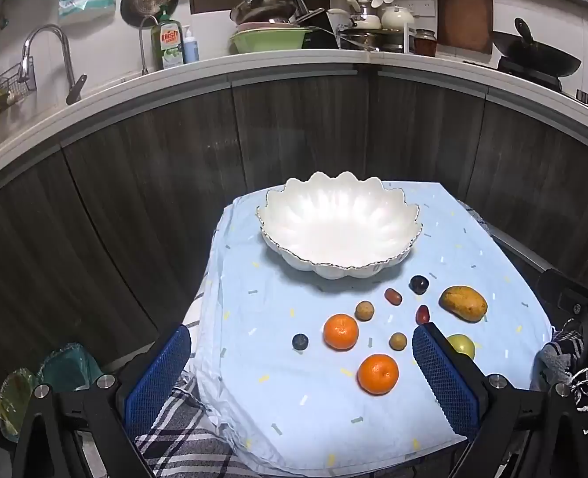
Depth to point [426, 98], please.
583 millimetres
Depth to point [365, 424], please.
237 millimetres
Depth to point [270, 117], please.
624 millimetres
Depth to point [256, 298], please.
396 millimetres
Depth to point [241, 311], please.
377 millimetres
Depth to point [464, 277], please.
390 millimetres
